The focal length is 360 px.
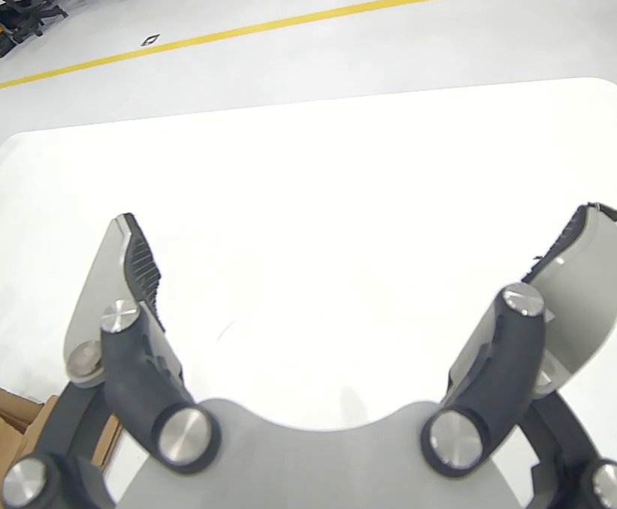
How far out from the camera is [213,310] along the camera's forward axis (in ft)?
1.18

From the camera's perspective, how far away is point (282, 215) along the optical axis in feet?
1.25

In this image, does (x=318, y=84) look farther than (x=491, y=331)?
Yes

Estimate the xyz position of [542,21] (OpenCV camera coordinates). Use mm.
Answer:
(917, -907, 1195)

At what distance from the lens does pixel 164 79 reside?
1.99 metres

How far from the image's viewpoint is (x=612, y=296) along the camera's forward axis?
0.07m

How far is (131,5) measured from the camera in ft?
9.57

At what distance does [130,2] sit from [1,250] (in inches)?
140.26

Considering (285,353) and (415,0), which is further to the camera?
(415,0)

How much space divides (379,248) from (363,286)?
0.121ft

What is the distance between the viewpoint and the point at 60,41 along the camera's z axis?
305.7 centimetres

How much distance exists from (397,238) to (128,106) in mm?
2142

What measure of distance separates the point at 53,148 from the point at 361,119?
1.813ft

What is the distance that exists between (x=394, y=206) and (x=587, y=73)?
3.983ft

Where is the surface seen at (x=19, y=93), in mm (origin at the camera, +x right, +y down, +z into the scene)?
(-2323, -1263, 2723)

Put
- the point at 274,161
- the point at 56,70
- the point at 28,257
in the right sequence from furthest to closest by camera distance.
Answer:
the point at 56,70
the point at 28,257
the point at 274,161

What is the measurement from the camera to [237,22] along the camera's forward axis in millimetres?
2061

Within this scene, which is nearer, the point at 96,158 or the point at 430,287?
the point at 430,287

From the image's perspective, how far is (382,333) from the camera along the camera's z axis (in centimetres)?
29.4

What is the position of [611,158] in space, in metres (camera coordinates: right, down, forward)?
(0.262, -0.079, 0.278)

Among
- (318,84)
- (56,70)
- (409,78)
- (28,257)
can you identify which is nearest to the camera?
(28,257)

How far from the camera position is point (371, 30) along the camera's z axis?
5.083ft
